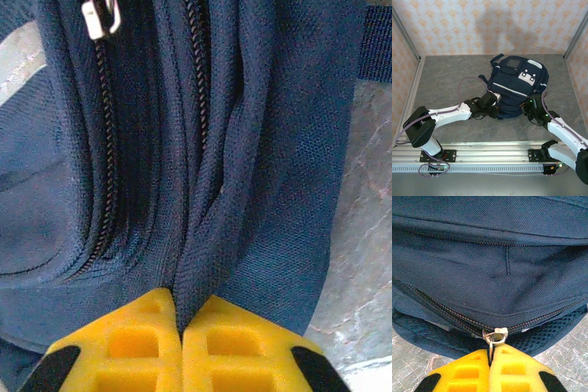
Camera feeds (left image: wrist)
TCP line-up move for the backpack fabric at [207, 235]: Right by 0.5 centimeters / up by 2.6 centimeters
